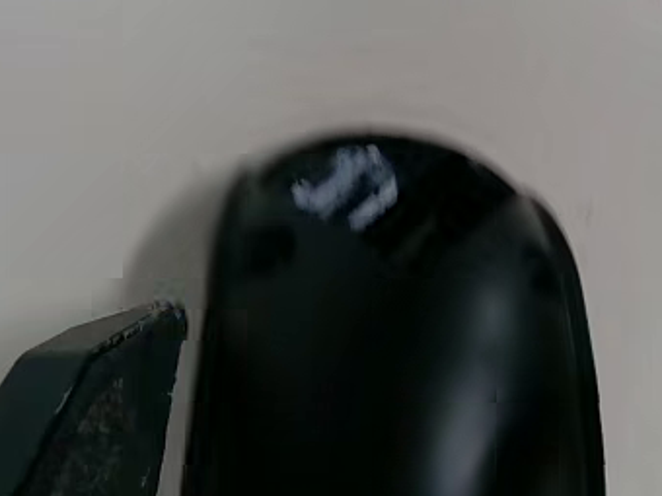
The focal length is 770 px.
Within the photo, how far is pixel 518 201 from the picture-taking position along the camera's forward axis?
12.1cm

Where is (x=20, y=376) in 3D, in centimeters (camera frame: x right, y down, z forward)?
(-2.8, 1.2, 7.1)

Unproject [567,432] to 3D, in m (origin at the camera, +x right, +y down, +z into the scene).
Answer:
(0.035, 0.028, 0.113)

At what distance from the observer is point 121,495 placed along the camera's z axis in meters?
0.074

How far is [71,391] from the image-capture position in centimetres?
6.8

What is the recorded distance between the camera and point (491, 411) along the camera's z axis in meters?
0.109

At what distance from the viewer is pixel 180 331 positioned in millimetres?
109

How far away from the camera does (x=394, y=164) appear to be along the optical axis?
12.0 cm

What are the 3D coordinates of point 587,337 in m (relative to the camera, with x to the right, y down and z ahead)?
(0.038, 0.013, 0.111)

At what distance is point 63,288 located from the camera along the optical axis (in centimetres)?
12.9

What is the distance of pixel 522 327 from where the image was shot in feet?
0.392

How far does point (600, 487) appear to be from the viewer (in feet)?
0.345
